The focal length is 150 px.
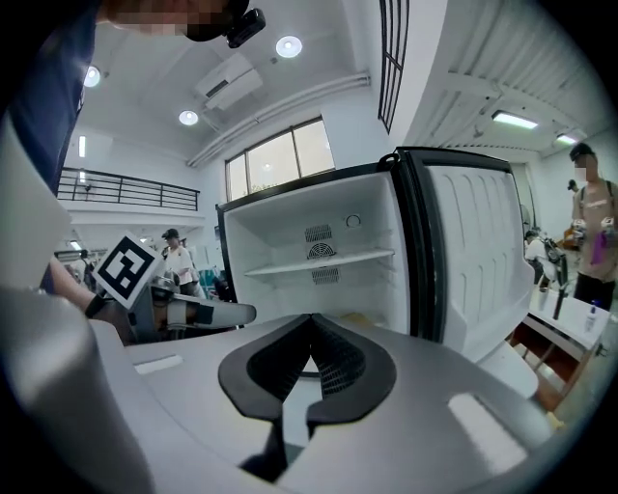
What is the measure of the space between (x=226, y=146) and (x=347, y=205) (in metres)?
5.176

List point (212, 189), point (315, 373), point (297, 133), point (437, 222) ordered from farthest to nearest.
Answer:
point (212, 189), point (297, 133), point (315, 373), point (437, 222)

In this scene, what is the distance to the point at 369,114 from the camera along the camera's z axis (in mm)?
2558

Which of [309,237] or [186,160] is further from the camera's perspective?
[186,160]

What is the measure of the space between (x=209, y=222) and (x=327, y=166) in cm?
391.8

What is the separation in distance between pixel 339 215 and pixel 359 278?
0.214m

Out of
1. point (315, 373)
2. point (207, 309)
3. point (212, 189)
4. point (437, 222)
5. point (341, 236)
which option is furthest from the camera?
point (212, 189)

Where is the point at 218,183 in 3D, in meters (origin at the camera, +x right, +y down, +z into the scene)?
(-2.928, -1.931, 3.987)

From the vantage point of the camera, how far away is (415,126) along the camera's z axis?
1.386 m

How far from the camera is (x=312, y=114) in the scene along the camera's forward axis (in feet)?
10.331

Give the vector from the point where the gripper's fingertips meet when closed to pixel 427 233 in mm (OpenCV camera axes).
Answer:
(182, -71, 80)

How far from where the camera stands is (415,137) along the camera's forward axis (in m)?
1.632

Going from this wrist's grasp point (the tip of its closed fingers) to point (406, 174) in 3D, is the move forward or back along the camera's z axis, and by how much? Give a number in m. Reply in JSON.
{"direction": "forward", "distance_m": 0.091}

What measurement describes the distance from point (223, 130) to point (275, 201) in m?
5.031

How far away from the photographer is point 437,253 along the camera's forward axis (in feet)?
0.600

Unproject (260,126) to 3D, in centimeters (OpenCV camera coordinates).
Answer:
(-141.4, -327.3, 328.9)

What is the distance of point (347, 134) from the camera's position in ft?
9.245

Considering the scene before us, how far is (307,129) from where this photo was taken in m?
3.366

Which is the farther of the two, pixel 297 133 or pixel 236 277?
pixel 297 133

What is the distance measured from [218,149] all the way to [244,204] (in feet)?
16.790

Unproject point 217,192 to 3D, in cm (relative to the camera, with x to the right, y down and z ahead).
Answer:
(-292.9, -163.9, 399.0)

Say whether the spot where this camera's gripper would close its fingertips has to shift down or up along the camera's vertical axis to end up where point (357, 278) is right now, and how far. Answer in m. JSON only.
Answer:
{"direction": "down", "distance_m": 0.057}

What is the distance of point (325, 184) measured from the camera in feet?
0.868

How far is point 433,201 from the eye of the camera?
0.183 m

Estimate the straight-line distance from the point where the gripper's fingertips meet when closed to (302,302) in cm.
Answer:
42.1

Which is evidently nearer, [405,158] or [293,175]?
[405,158]

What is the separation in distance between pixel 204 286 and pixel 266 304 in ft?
11.343
